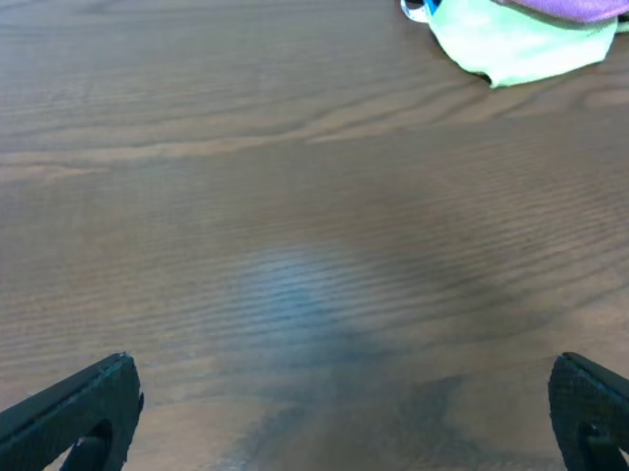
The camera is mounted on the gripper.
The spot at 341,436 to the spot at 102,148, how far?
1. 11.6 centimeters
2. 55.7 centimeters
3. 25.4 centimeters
3. 25.4 centimeters
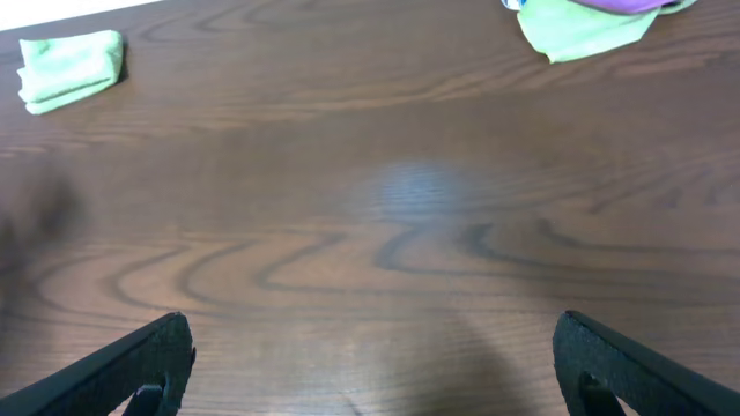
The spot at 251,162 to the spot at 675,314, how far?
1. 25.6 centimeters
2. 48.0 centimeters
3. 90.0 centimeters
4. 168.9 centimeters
2. 48.0 centimeters
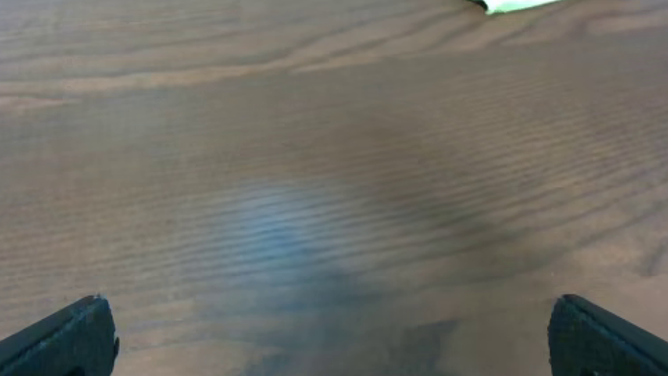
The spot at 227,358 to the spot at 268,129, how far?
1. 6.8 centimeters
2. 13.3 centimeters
2. 13.3 centimeters
